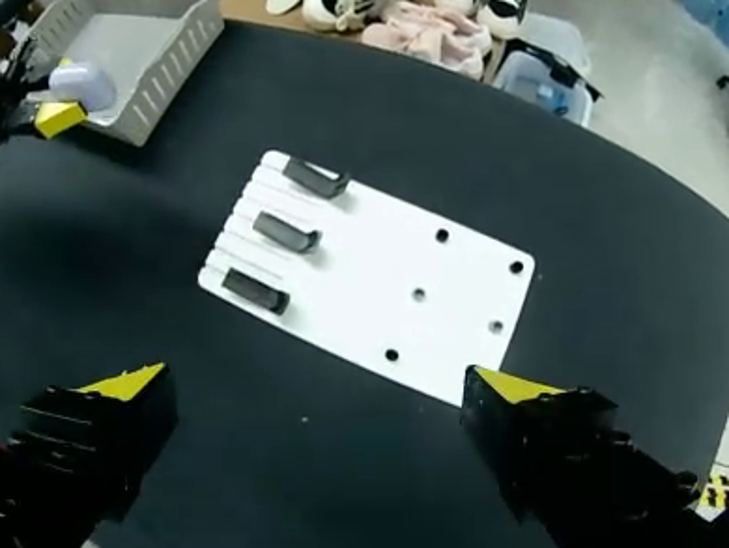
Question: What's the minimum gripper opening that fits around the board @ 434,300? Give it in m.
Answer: 0.161

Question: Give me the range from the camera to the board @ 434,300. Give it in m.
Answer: 0.347

